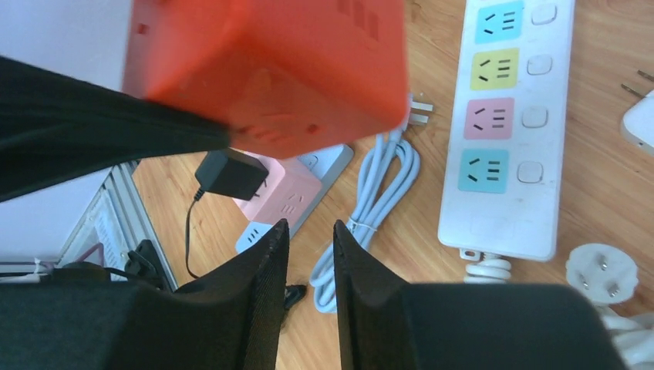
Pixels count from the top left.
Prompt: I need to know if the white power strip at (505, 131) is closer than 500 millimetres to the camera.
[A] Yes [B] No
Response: A

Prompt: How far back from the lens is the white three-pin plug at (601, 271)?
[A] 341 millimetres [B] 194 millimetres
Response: B

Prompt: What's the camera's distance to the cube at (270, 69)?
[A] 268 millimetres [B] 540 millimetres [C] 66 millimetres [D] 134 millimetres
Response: C

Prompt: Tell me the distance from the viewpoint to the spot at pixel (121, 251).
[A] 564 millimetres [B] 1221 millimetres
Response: A

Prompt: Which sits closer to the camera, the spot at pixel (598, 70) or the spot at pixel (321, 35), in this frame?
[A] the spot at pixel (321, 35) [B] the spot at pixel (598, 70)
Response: A

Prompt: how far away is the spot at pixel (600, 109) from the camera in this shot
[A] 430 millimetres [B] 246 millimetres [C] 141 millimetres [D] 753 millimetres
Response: B

